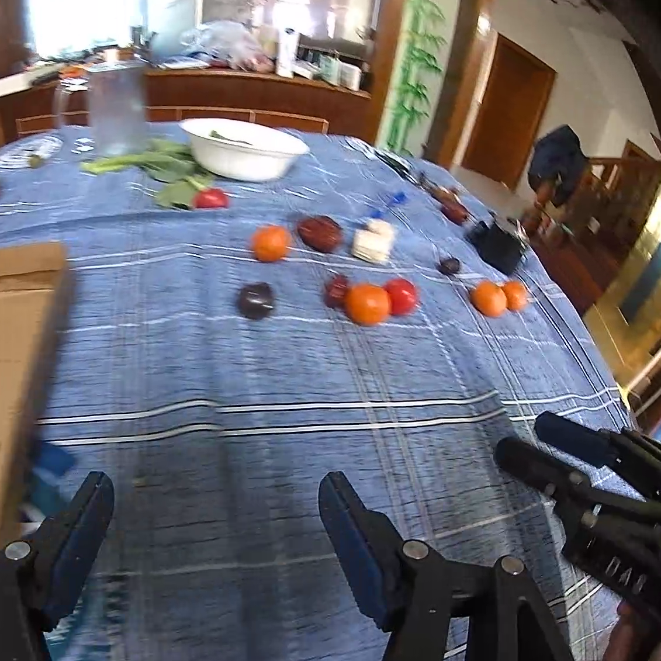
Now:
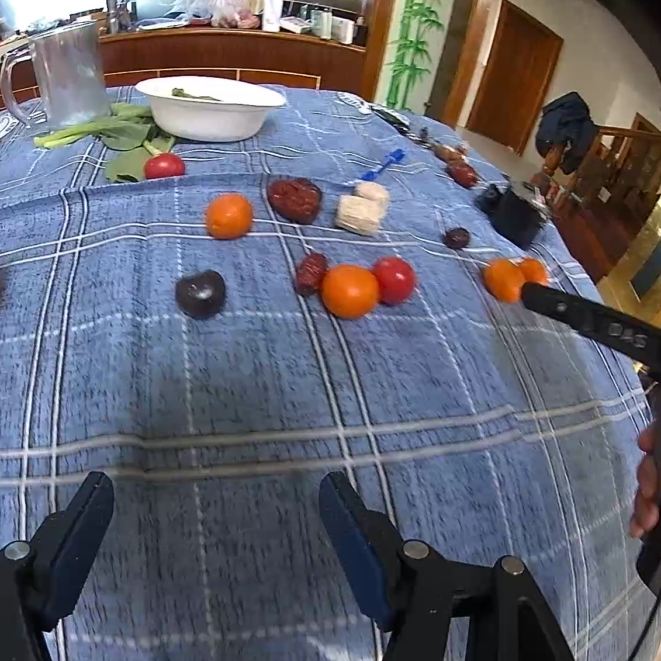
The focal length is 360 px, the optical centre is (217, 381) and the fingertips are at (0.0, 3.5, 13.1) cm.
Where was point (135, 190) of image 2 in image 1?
[188, 217]
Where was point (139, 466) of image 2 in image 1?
[216, 425]
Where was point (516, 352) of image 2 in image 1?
[500, 354]
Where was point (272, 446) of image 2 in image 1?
[318, 413]
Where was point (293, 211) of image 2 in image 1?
[319, 242]
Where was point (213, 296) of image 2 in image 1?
[264, 302]
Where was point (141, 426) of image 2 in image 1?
[214, 396]
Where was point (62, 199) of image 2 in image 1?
[122, 218]
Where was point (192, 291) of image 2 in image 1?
[249, 298]
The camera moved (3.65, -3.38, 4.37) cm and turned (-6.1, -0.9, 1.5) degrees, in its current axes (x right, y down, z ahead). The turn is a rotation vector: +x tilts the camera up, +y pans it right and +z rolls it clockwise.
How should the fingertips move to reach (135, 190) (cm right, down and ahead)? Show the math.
In image 1: (188, 217)
Lens distortion: too large to triangulate
Estimated depth ≈ 24.5 cm
Right of the camera ≈ -6.3 cm
Down from the camera ≈ -14.8 cm
From the fingertips = (right, down, depth) - fingertips = (-6.3, -14.8, 24.5) - (0.0, 3.5, 13.1) = (-6.3, -18.3, 11.4) cm
If I closed now, would that point be between the fingertips? no
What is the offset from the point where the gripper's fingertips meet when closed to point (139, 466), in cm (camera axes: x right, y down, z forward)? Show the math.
In image 1: (216, 425)
Lens distortion: small
With the camera's turn undone = (216, 425) rotated by (6.1, 0.9, -1.5) degrees = (222, 386)
Disparity in x = 222 - 139 = 83 px
Pixels from centre = 222 - 217 = 5 px
Depth = (focal length · move right - pixels from centre · move ahead) / disparity = (360 · 3.65 - 5 · 4.37) / 83 = (1314 - 21.85) / 83 = 1292.15 / 83 = 15.6 cm
Right of the camera = (x - centre x) · depth / focal length = (139 - 217) · 15.6 / 360 = -3.4 cm
Down from the camera = (y - centre y) · depth / focal length = (466 - 381) · 15.6 / 360 = 3.7 cm
From the fingertips = (right, down, depth) - fingertips = (-3.4, 3.7, 15.6) - (0.0, 3.5, 13.1) = (-3.4, 0.2, 2.5) cm
If I closed now, would that point be between the fingertips? no
